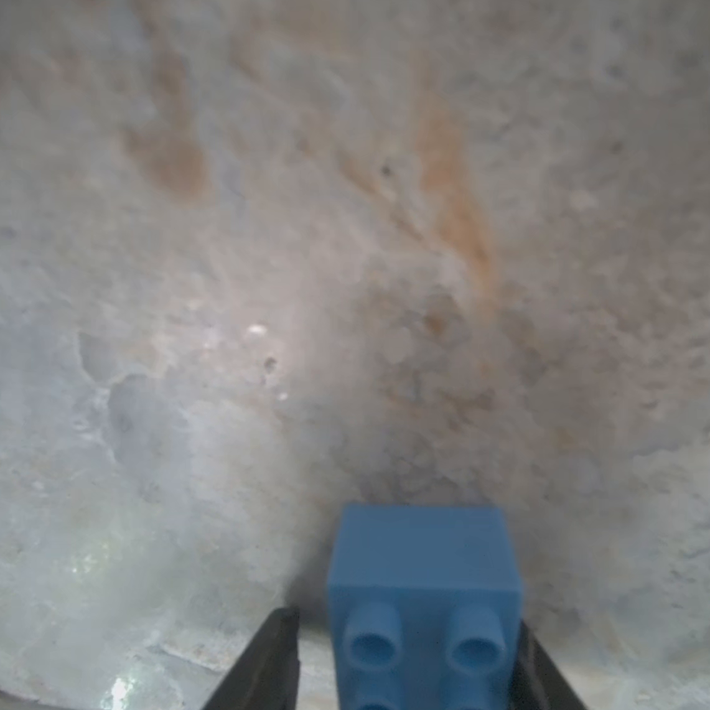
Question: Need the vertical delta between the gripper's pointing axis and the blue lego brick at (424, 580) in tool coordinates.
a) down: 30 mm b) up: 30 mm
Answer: b) up: 30 mm

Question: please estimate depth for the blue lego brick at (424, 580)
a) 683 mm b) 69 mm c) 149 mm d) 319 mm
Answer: b) 69 mm

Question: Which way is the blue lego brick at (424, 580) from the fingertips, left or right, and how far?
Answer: right: 5 mm

